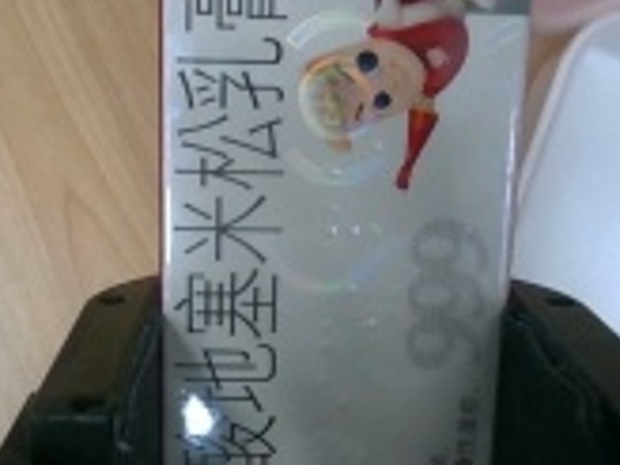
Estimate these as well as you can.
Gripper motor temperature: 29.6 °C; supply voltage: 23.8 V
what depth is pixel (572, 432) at 7.8 cm
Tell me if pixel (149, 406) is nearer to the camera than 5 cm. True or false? False
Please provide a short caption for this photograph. A silver box with Chinese lettering and a cartoon figure in red is seen between two black gripper fingers.
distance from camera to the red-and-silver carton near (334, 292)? 9.2 cm
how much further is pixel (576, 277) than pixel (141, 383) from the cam 21.5 cm
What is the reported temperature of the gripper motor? 29.6 °C
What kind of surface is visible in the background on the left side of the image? A light brown surface with a wood-grain appearance is visible.
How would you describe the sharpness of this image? The image is somewhat blurry and low in resolution, with fine details appearing soft.
